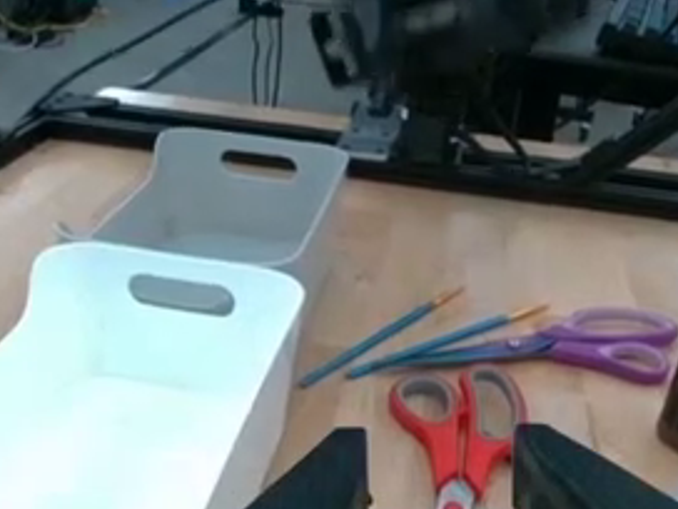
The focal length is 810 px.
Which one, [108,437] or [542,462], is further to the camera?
[108,437]

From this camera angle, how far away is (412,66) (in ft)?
1.676

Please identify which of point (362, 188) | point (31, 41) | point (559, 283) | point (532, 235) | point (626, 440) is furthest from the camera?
point (31, 41)

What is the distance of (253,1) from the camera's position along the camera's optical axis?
1202 millimetres

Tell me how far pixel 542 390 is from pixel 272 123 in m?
0.452

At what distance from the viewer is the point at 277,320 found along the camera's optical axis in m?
0.406

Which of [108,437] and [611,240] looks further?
[611,240]

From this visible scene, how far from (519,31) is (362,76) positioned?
0.348 feet

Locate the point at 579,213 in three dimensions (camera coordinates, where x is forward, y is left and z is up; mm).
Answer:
(712, -213, 36)

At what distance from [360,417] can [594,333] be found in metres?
0.188

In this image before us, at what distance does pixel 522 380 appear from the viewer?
0.477 metres

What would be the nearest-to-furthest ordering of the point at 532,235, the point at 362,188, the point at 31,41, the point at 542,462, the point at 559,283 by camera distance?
the point at 542,462 < the point at 559,283 < the point at 532,235 < the point at 362,188 < the point at 31,41

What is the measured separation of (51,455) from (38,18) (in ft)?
14.456

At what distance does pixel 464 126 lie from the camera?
76.6 cm

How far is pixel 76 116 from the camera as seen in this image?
0.795m

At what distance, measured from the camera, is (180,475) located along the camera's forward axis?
1.262ft

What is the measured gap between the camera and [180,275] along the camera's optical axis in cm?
41.6

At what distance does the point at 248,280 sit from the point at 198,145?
0.686 ft

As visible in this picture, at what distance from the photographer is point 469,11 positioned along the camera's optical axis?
48.5cm

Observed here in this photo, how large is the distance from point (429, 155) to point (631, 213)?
18.7 centimetres

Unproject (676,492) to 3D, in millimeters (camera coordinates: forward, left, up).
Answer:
(396, -171, -120)

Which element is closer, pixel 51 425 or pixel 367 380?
pixel 51 425

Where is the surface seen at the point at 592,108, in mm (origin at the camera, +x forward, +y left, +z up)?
(1012, -316, 181)
